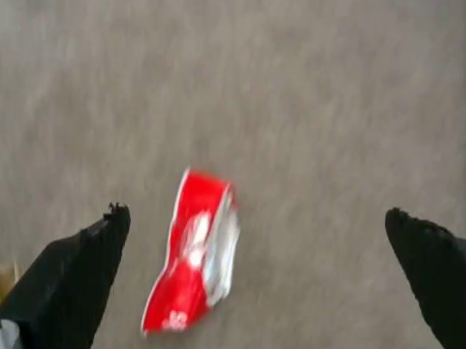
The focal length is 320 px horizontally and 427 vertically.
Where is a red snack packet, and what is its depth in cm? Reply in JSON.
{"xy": [193, 280], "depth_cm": 33.8}
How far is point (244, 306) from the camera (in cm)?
37.9
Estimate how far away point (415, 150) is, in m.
0.485
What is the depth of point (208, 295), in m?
0.340
